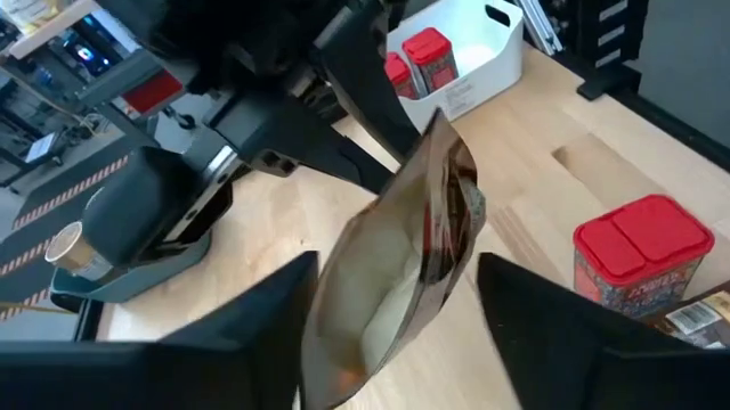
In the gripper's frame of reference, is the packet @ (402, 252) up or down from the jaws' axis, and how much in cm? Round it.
Up: 2 centimeters
